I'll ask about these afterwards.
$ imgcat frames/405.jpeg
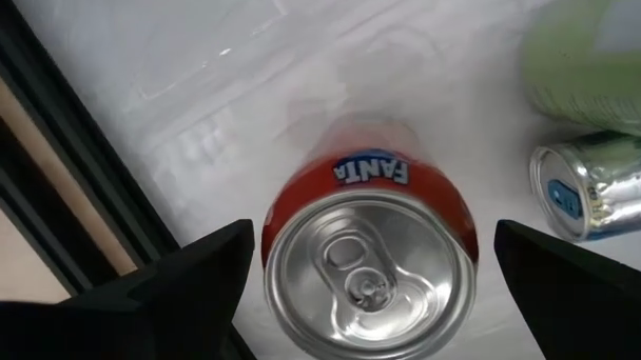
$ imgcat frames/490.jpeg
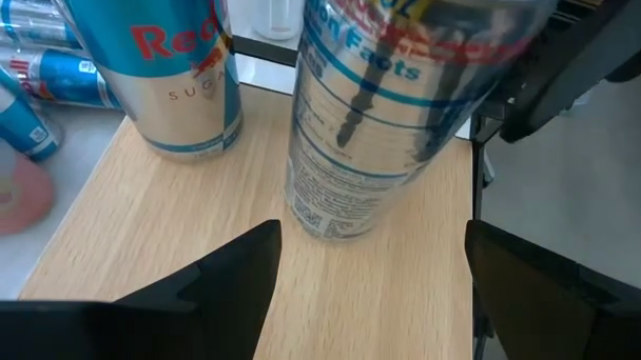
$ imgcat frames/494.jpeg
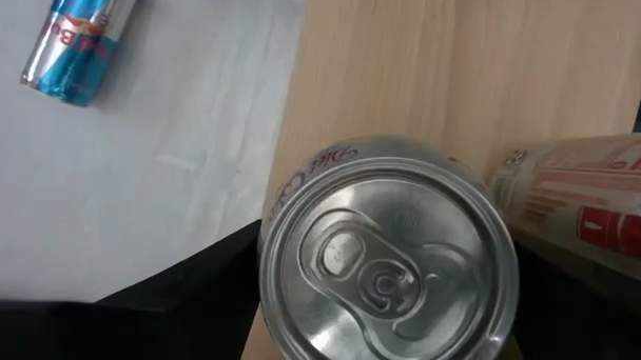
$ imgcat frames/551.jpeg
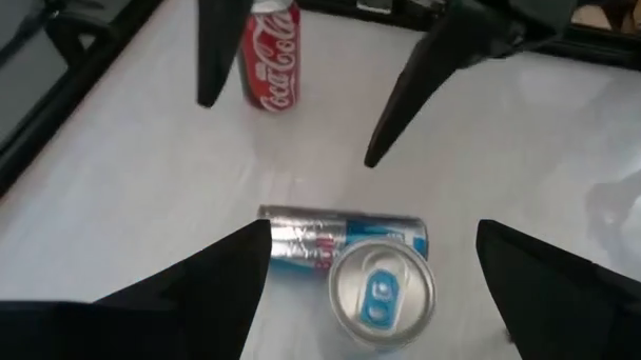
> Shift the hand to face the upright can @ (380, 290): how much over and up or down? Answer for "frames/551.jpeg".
Right: 8 mm and down: 48 mm
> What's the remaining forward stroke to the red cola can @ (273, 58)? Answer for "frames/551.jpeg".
243 mm
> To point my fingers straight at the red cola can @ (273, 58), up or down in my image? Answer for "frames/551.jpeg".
Up
